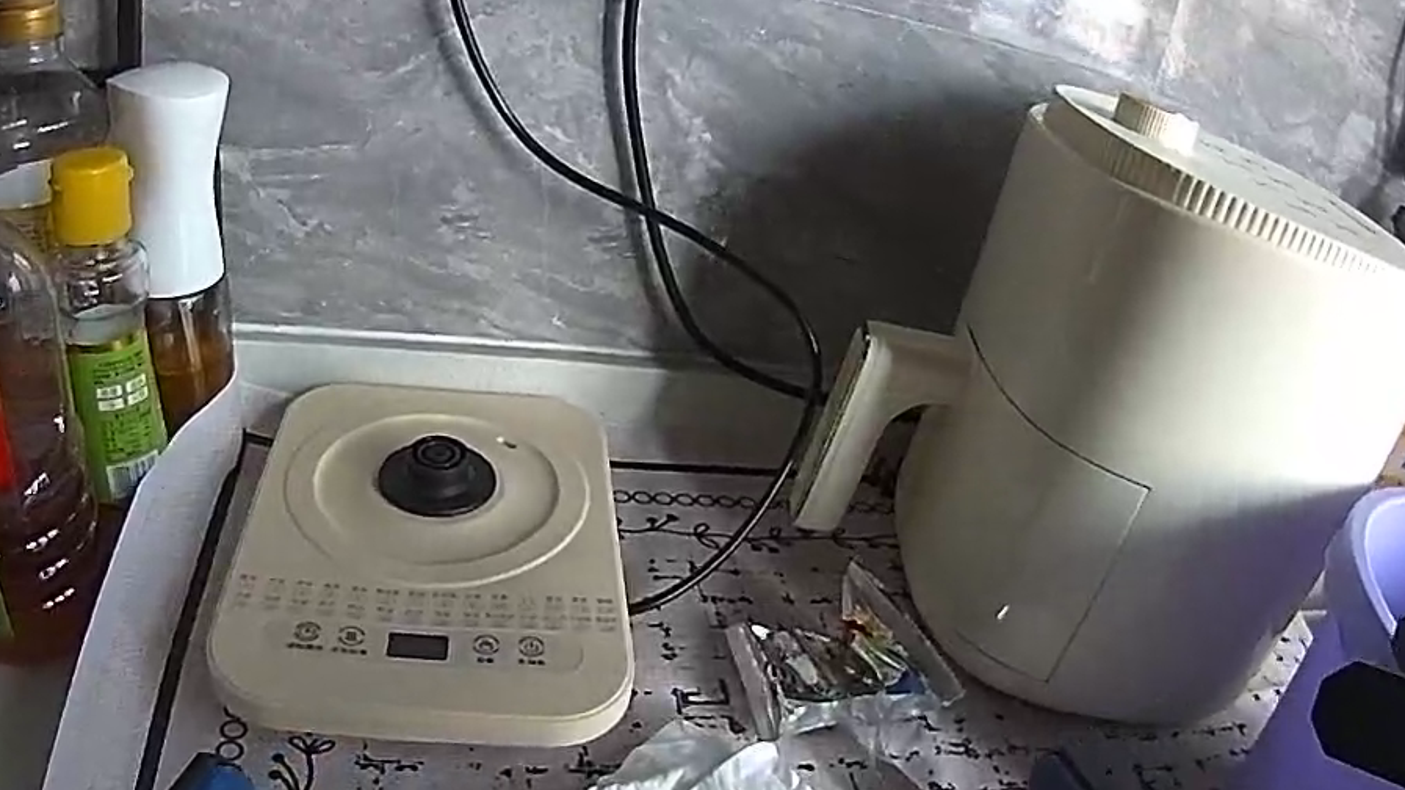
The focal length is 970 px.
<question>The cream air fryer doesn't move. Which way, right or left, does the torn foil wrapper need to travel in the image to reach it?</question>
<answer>Right</answer>
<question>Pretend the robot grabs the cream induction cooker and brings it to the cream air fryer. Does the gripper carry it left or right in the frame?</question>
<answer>Right</answer>
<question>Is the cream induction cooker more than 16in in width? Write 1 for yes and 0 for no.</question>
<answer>0</answer>
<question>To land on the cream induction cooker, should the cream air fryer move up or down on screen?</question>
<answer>Down</answer>
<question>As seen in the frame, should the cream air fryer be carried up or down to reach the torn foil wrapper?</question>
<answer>Down</answer>
